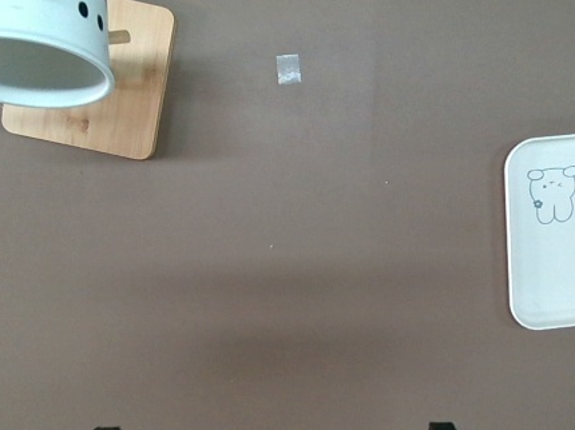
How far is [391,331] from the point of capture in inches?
23.06

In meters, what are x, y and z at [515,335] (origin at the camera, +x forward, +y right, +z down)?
(0.584, 0.266, 0.141)

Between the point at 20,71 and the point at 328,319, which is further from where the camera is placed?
the point at 328,319

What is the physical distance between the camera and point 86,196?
0.579 meters

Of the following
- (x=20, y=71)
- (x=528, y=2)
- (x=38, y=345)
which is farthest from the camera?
(x=38, y=345)

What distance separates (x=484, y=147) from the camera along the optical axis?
0.565m

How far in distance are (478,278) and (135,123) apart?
0.415m

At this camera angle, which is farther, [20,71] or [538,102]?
[538,102]

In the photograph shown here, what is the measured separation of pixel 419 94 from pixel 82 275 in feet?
1.388

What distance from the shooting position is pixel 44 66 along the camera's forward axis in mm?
336

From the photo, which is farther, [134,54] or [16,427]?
[16,427]

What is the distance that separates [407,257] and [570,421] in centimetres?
28.7

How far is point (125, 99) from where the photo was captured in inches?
22.11

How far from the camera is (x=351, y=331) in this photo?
0.586 m

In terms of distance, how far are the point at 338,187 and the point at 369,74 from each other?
12.6cm

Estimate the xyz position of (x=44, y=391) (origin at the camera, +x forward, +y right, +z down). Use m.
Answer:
(0.600, -0.281, 0.206)

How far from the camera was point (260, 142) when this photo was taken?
0.569 metres

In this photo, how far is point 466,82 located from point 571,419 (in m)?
0.419

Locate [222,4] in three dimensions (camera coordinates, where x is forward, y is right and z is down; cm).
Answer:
(55.7, -6.7, -22.0)

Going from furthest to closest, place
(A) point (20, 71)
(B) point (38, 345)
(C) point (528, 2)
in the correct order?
(B) point (38, 345) → (C) point (528, 2) → (A) point (20, 71)

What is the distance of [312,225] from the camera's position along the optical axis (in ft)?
1.891

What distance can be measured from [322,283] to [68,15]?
0.383 metres

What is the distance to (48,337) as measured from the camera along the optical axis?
0.594m
